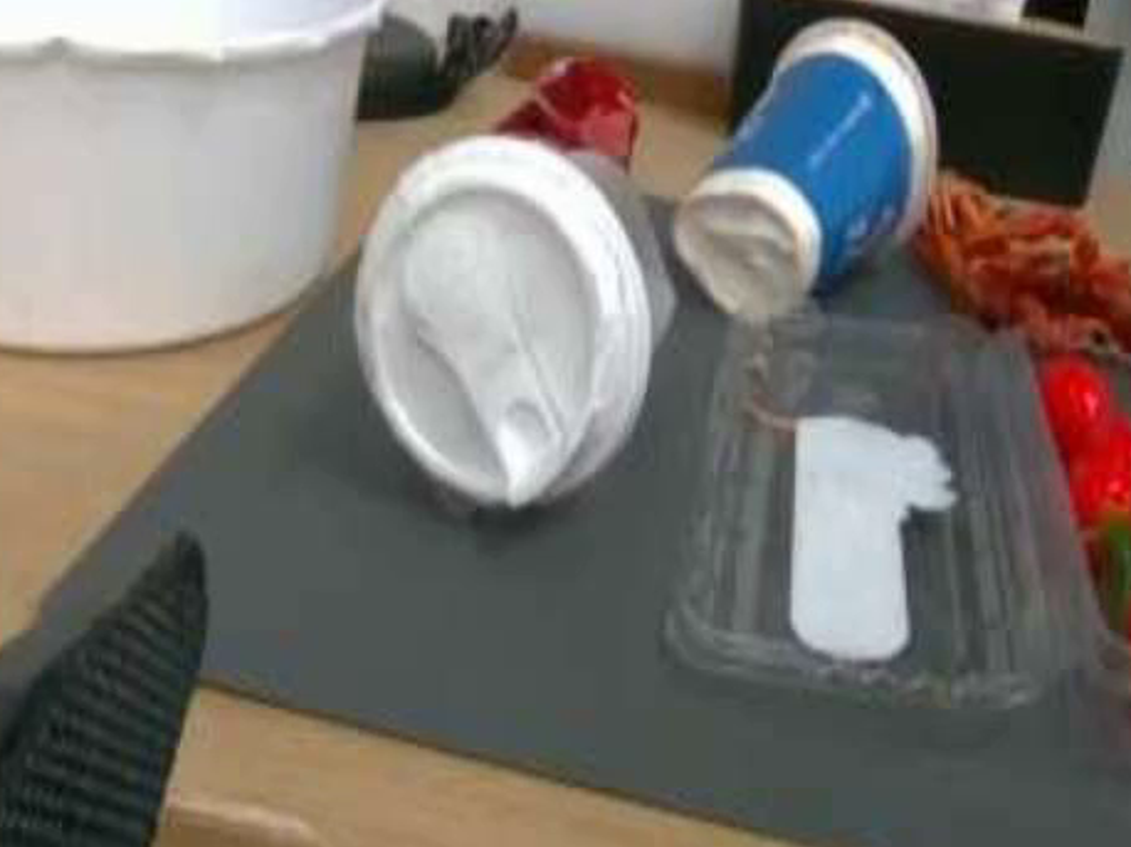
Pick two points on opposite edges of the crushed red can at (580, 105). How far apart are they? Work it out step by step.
True size ≈ 5.6 cm
Opposite edges: (532, 91), (638, 122)
Size in the image = √((638 − 532)² + (122 − 91)²) = 110 px
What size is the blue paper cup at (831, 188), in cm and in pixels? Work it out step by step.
True size ≈ 9.5 cm
Opposite edges: (740, 128), (907, 239)
Size in the image = √((907 − 740)² + (239 − 128)²) = 201 px
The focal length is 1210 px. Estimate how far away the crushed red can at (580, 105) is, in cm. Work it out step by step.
Distance from the camera = focal length × true size / size in the image = 1210 × 5.6 / 110 = 61.6 cm
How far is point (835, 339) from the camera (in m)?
0.490
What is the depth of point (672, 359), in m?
0.492
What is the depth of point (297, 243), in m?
0.476
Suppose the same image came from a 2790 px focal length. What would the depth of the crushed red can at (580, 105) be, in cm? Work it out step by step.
Distance from the camera = focal length × true size / size in the image = 2790 × 5.6 / 110 = 142.0 cm
